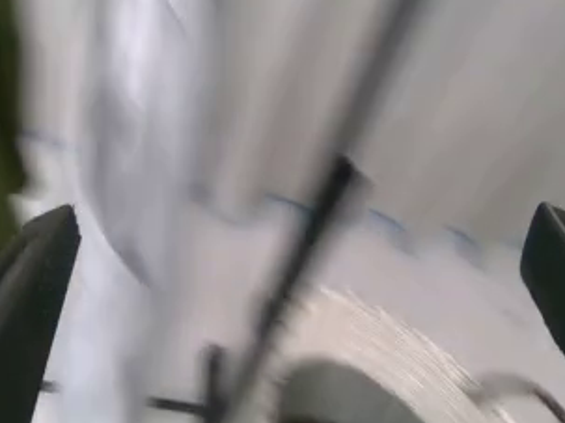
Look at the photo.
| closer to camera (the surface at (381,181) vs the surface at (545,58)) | The surface at (545,58). |
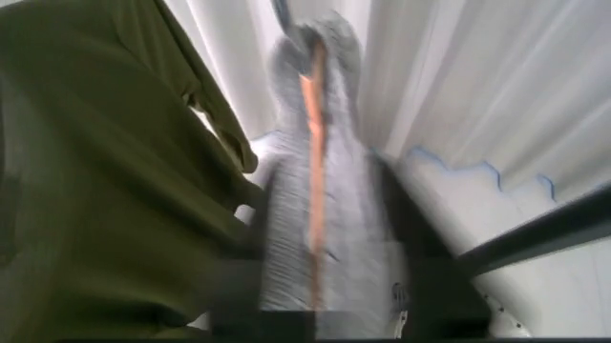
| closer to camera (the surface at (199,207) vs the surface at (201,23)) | The surface at (199,207). |
